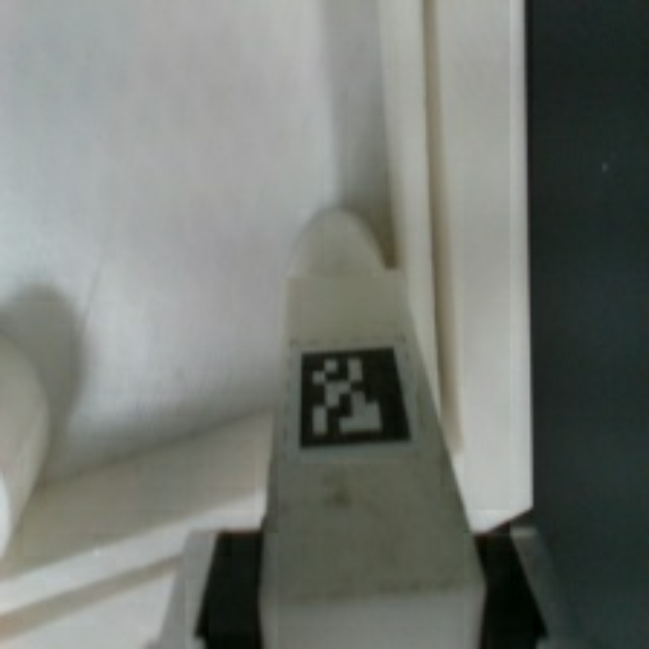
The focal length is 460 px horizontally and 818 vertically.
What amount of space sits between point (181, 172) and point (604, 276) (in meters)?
0.14

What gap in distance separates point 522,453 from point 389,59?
0.08m

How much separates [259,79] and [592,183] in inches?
4.24

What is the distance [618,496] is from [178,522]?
16.6cm

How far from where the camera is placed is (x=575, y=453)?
174mm

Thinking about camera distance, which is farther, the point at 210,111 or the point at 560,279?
the point at 560,279

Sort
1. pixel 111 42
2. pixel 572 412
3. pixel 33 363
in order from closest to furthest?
pixel 111 42
pixel 33 363
pixel 572 412

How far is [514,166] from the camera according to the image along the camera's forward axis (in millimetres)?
116

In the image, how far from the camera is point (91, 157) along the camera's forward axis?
13.4 centimetres

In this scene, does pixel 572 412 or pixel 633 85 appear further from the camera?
pixel 572 412

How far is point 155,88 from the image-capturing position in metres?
0.13

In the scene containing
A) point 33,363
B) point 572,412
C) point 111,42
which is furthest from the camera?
point 572,412

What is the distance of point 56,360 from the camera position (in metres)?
0.15

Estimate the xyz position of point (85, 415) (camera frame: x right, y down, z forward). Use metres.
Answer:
(-0.081, 0.018, 0.153)

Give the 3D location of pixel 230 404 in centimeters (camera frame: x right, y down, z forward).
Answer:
(-3.4, 1.6, 15.7)

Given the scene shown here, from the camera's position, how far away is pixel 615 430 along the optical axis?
0.568 feet

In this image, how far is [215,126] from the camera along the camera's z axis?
13.4cm

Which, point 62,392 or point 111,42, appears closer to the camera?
point 111,42

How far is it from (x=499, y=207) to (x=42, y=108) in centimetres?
12.7

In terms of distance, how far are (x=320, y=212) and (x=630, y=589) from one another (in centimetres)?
16.3

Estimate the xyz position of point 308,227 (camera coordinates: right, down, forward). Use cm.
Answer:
(-0.6, -1.6, 14.2)

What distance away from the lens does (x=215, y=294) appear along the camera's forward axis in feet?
0.48

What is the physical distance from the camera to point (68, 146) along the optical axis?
0.13 metres
